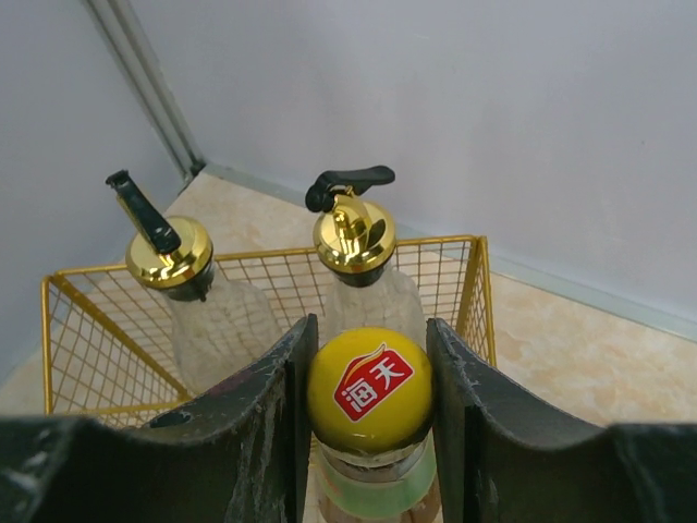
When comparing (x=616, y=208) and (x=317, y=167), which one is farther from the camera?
(x=317, y=167)

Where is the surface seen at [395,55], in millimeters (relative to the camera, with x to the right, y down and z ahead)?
(43, -185, 419)

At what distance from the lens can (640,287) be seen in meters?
0.477

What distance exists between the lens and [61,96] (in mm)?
523

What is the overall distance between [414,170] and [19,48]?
403 millimetres

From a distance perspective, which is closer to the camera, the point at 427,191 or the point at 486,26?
the point at 486,26

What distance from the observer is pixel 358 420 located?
107 mm

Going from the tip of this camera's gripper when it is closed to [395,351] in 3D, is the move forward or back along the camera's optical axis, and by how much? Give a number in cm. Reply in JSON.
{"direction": "back", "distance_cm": 3.7}

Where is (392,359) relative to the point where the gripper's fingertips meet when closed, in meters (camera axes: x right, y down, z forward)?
(0.002, 0.002, -0.038)

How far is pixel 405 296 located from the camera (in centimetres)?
24.7

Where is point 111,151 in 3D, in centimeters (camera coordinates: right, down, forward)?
(-28.7, -13.3, 59.6)

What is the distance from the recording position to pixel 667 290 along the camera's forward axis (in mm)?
463

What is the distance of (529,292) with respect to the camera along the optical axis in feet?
1.665

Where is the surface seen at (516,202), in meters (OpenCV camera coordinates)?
(0.176, -0.062, 0.478)

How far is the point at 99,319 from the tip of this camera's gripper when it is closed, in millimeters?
250

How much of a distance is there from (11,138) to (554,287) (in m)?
0.588

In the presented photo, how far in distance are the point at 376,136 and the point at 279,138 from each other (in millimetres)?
141

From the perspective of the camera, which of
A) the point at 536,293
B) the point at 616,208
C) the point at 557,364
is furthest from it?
the point at 536,293

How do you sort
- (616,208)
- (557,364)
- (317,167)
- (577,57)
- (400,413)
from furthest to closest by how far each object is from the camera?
(317,167) → (557,364) → (616,208) → (577,57) → (400,413)

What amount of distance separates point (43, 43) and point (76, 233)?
207 millimetres

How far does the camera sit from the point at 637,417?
0.417 meters

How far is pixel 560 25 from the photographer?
33.0 centimetres

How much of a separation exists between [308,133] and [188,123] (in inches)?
7.96

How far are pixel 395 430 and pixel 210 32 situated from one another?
1.685 feet

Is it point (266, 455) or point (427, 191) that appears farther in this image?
point (427, 191)

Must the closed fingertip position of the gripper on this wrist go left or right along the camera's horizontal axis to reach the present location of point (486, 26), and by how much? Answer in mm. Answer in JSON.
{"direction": "right", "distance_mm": 99}

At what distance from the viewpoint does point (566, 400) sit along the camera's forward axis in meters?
0.435
